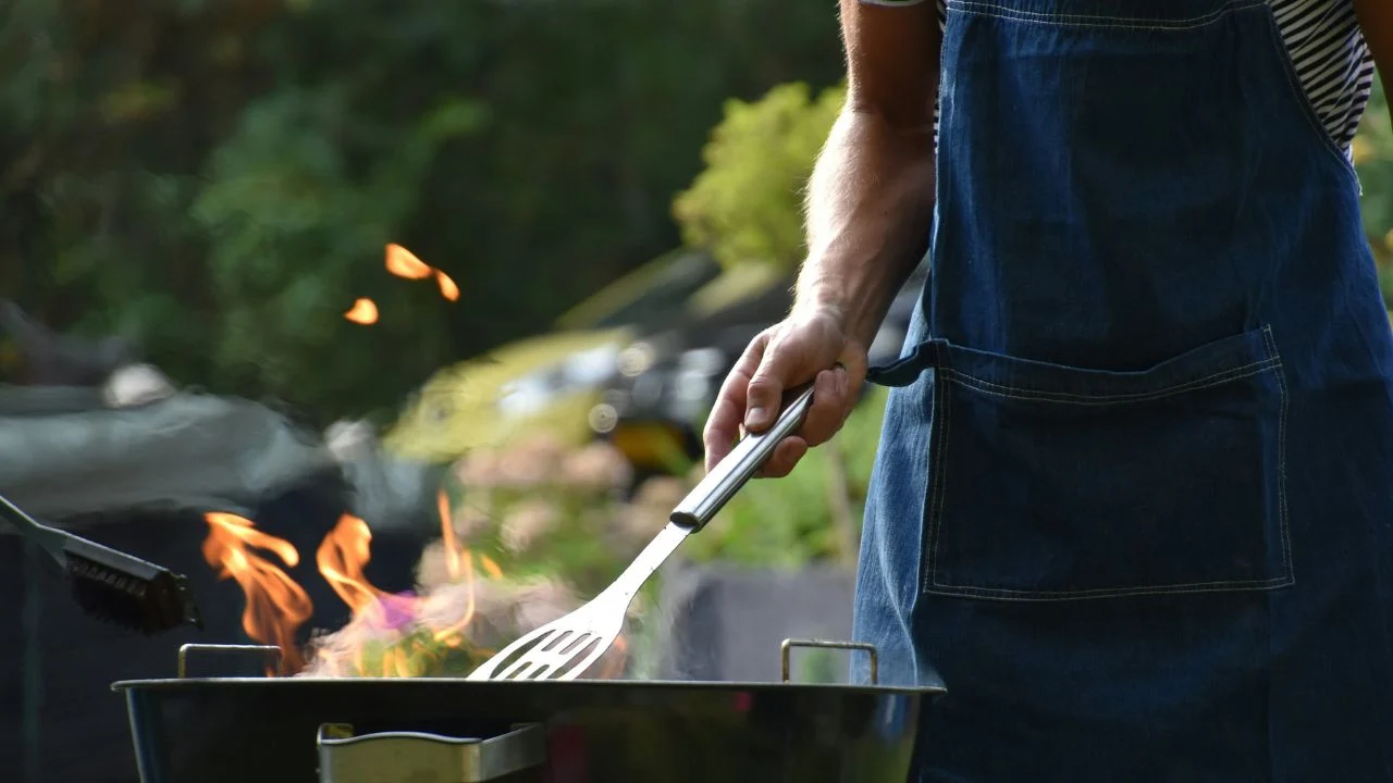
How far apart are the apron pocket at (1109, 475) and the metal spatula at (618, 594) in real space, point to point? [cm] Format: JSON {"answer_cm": 40.3}
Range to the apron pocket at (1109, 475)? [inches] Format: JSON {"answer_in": 76.5}
